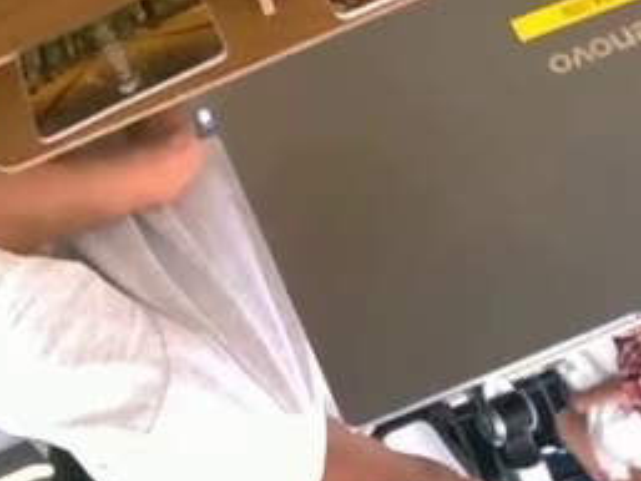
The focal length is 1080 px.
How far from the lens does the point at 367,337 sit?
1.477 ft

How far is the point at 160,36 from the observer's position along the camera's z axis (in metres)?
0.297

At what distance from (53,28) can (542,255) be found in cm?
23.6

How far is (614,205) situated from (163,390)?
335mm

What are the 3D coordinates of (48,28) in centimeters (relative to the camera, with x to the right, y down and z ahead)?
(-7.6, -5.9, 30.7)

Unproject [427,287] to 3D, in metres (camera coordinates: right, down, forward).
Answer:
(0.045, 0.021, 0.457)

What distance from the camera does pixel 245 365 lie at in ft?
2.479

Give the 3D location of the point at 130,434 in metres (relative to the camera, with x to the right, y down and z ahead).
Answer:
(-0.121, 0.125, 0.677)

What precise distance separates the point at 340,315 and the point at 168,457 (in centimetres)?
28.5

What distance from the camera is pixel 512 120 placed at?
1.594 feet

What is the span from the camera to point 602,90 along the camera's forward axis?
1.600 feet

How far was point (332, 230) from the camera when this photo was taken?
1.548ft

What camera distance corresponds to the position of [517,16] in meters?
0.507

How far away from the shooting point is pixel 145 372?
0.678 meters

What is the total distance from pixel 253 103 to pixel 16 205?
266 millimetres

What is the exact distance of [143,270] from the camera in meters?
0.762
